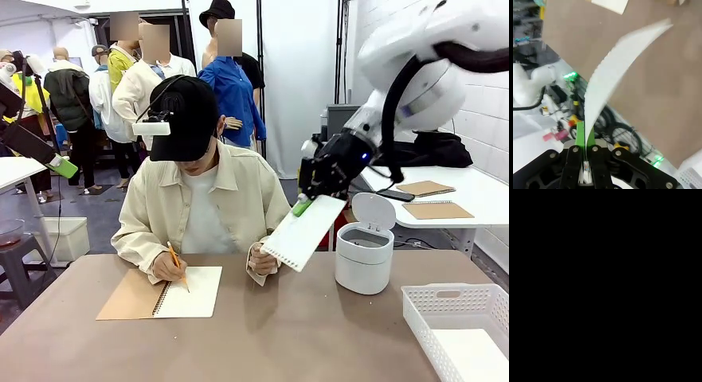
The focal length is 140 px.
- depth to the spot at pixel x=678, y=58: 33.0 cm
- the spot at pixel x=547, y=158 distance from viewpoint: 8.7 cm
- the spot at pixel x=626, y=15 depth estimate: 37.6 cm
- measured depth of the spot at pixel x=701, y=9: 23.9 cm
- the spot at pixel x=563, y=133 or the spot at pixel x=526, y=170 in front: the spot at pixel x=526, y=170
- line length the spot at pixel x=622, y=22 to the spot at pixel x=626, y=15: 2.7 cm
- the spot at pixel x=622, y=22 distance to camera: 39.3 cm
